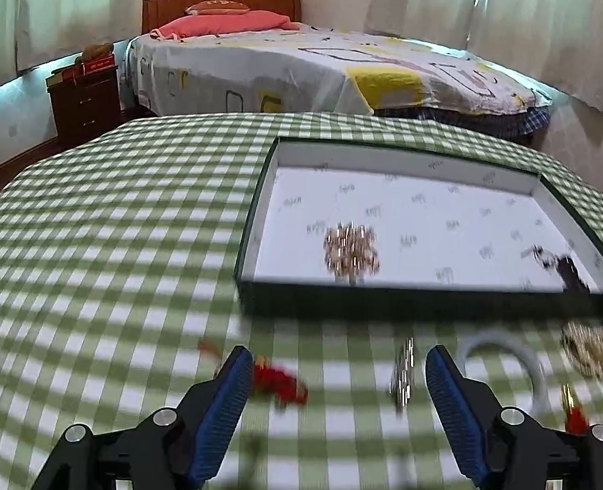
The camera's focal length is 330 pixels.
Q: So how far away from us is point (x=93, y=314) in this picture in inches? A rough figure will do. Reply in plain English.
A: 8 inches or so.
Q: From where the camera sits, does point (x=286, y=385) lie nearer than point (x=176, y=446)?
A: No.
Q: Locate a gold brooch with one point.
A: (x=351, y=252)
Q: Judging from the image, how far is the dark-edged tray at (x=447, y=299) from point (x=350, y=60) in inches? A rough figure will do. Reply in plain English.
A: roughly 26 inches
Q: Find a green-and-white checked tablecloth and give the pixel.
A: (x=73, y=273)
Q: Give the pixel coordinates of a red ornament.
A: (x=279, y=384)
